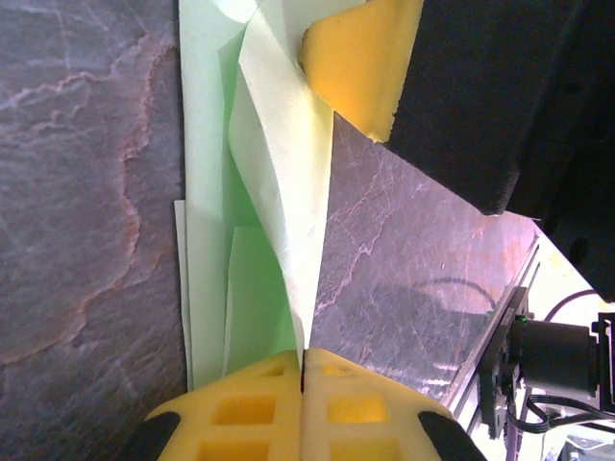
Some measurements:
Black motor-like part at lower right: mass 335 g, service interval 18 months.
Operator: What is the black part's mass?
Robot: The black part's mass is 335 g.
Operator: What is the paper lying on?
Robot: A dark grey, stone-patterned surface
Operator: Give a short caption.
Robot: Yellow robot gripper fingers hold the edge of folded pale green paper over a dark, stone-patterned surface.
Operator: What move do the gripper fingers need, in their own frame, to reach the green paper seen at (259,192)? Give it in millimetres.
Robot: left: 12 / up: 40 / forward: 18
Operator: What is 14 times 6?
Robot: 84
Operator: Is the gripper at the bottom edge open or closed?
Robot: The gripper is closed, with its two fingers together.
